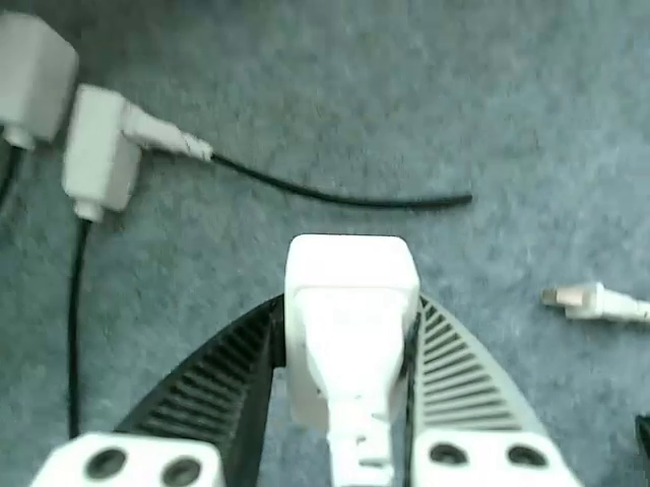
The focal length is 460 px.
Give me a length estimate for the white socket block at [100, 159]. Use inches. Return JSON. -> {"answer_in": 2.3}
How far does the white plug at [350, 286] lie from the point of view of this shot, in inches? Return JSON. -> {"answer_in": 4.4}
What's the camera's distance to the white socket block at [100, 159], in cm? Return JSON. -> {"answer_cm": 20.7}
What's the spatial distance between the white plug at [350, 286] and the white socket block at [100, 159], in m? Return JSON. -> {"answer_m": 0.152}
